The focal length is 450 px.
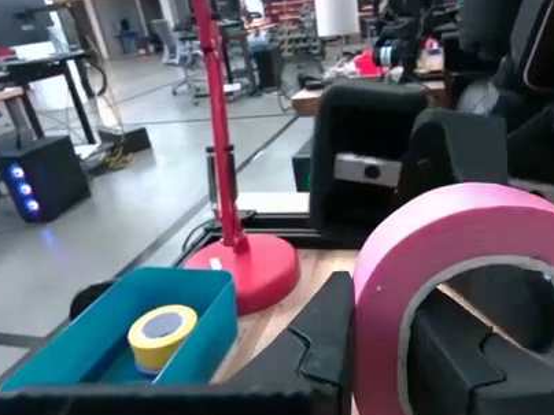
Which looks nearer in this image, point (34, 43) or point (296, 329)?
point (296, 329)

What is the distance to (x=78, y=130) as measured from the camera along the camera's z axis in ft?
13.425

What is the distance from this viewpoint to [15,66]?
3.572 meters

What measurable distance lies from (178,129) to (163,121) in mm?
351

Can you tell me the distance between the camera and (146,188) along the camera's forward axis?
11.306ft

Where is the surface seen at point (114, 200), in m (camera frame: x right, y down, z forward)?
(-1.142, -0.044, 3.337)

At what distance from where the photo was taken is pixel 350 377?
0.080 m

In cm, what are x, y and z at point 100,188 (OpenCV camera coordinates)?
(-133.4, -14.2, 360.8)

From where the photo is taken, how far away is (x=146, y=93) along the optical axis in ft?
18.912

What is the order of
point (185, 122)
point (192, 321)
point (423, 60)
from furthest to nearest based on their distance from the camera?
point (185, 122), point (423, 60), point (192, 321)

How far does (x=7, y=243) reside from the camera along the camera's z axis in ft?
9.675

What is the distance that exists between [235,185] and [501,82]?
37.4cm

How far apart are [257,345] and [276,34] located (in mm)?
5311

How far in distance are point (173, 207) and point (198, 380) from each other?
106.66 inches

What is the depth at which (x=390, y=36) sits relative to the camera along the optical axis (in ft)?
5.146

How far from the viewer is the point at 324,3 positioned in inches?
63.43

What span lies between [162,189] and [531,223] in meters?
3.430

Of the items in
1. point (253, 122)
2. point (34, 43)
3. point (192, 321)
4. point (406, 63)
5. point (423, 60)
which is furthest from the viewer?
point (253, 122)

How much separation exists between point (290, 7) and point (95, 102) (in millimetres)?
2362

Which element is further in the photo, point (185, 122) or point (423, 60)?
point (185, 122)

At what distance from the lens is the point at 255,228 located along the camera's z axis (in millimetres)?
641

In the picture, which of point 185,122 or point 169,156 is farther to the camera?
point 185,122

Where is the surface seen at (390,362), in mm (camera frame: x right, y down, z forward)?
(22, 31, 85)
